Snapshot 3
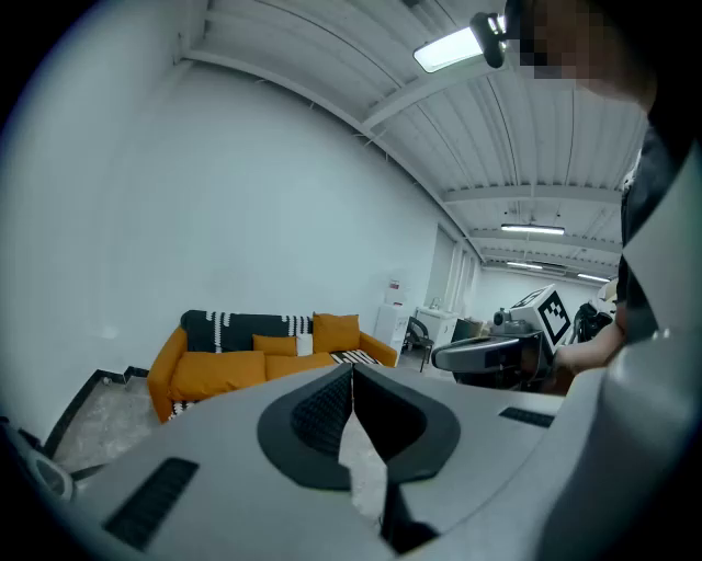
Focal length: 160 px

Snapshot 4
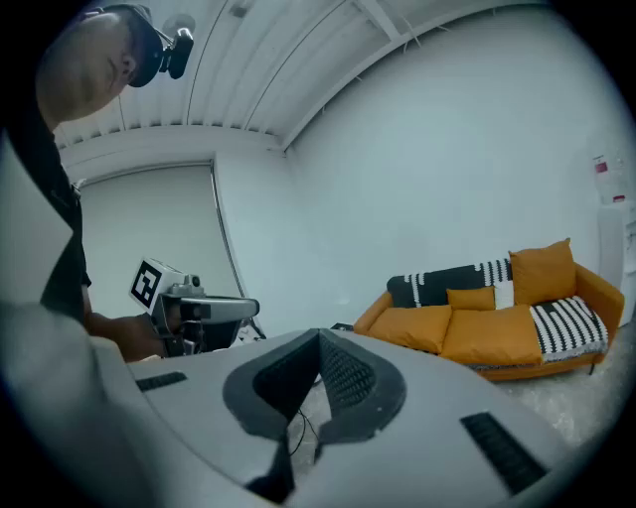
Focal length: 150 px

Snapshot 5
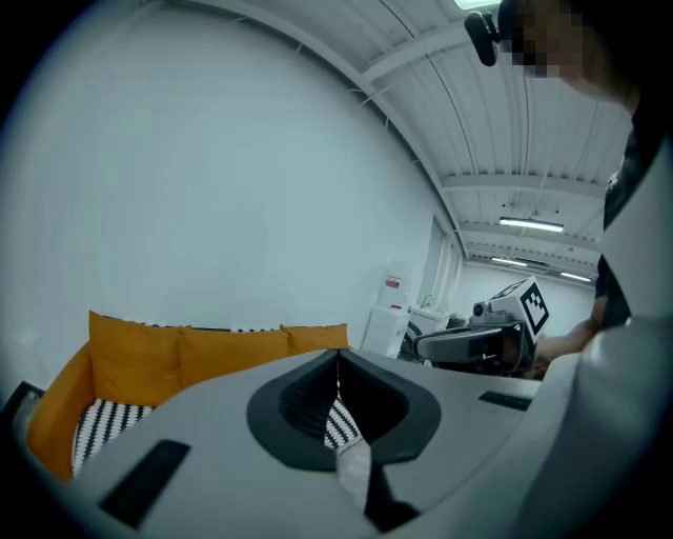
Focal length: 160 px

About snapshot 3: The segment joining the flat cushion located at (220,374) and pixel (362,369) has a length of ninety-three centimetres.
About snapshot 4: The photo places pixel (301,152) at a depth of one hundred eighty-seven centimetres.
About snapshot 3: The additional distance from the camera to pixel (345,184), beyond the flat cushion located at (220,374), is ninety-seven centimetres.
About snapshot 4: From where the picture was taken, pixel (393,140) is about one hundred eight centimetres away.
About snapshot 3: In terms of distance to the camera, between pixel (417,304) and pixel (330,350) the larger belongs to pixel (417,304).
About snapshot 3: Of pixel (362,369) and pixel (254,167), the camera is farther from pixel (254,167).
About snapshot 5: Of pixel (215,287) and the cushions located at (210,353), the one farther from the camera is pixel (215,287).
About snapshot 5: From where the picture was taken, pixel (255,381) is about six centimetres away.
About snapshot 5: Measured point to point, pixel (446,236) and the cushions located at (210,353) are four hundred sixty-one centimetres apart.
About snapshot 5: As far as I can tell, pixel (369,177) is one hundred twenty-nine centimetres from the camera.
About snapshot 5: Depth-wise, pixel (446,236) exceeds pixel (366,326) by one hundred ninety-one centimetres.
